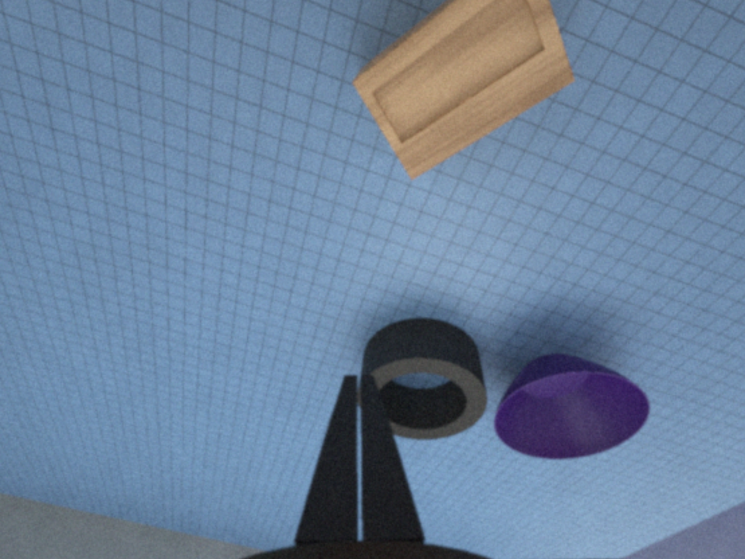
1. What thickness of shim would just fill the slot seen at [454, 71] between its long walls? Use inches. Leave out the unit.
1.1
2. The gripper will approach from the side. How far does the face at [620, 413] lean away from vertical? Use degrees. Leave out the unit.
30
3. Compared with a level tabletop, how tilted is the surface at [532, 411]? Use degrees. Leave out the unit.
54
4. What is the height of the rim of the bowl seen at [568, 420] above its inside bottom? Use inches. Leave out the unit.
1.8
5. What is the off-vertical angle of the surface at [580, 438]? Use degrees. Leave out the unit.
29
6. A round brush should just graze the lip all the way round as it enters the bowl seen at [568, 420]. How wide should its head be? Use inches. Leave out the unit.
4.6
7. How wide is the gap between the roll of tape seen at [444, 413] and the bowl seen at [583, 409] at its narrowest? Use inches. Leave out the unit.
0.3
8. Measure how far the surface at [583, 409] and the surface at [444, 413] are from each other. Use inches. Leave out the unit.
5.0
